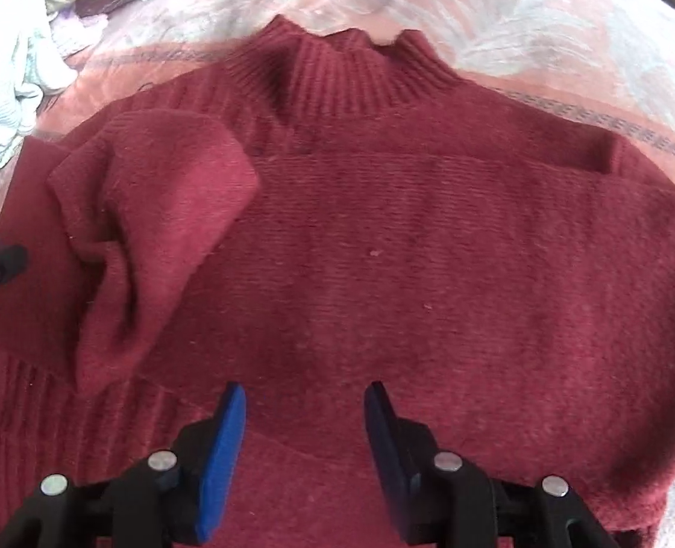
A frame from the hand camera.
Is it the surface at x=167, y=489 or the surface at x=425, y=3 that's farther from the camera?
The surface at x=425, y=3.
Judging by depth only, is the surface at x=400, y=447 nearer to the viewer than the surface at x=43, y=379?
Yes.
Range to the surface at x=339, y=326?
Approx. 0.159 m.
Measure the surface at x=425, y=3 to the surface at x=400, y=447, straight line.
Approx. 0.309 m.
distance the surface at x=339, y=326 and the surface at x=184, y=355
Approx. 0.079 m.
